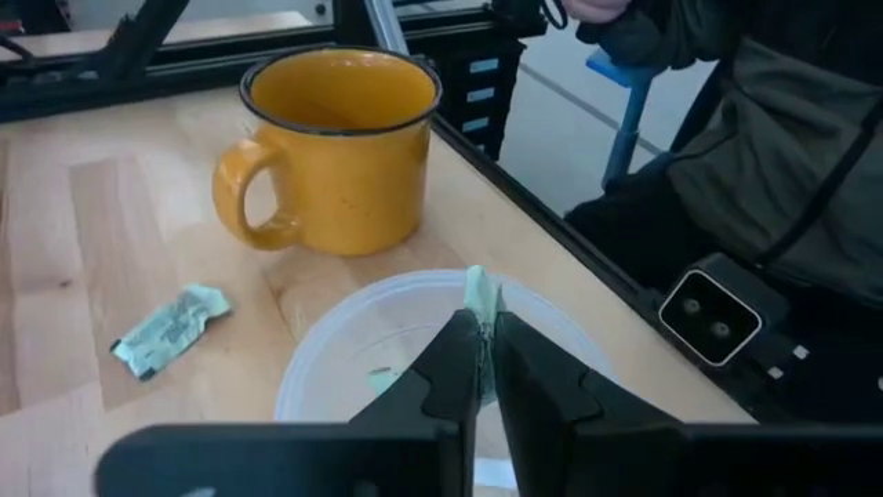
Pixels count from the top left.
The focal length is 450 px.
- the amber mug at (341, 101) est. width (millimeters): 99
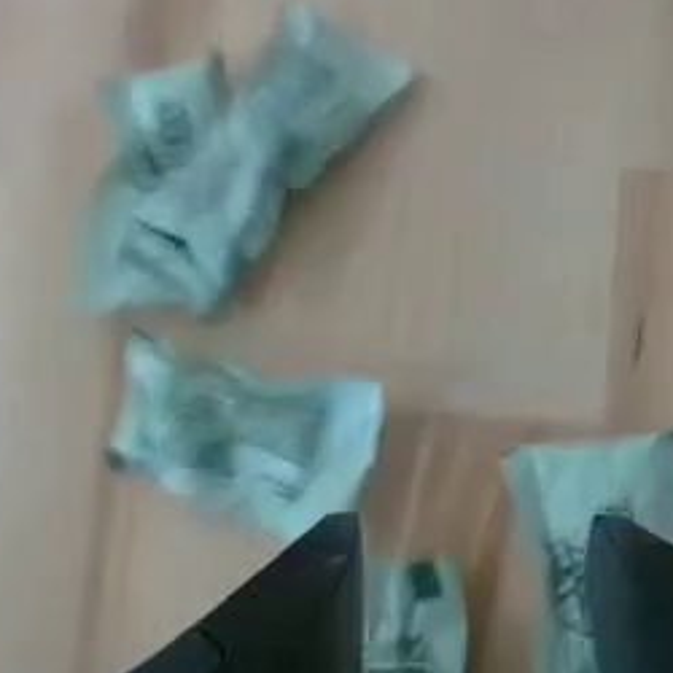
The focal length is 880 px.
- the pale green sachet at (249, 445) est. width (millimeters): 26
